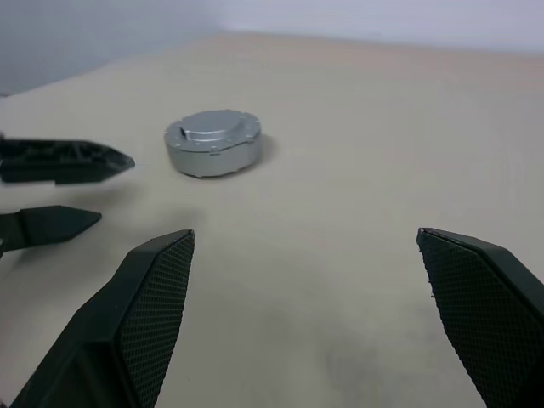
Prompt: I want to know how far point column 472, row 358 is from the camera. In centimeters, please. Digits only.
Response: 7.6

Prompt: I want to know how far point column 128, row 263 is from the camera. In centimeters, please. Digits only.
Response: 7.4

Prompt: I want to know how far point column 161, row 307 is from the camera. In centimeters, please. Digits only.
Response: 7.5

Prompt: I want to know how far point column 524, row 329 is from the camera. In centimeters, please. Digits only.
Response: 6.1

Prompt: I want to know how far point column 188, row 235 is from the camera. In centimeters, please. Digits only.
Response: 9.9

Prompt: I want to know how far point column 340, row 299 is from the camera. In centimeters, please. Digits only.
Response: 18.5

Prompt: Depth reading at point column 170, row 241 in centimeters? Digits only.
Response: 8.6

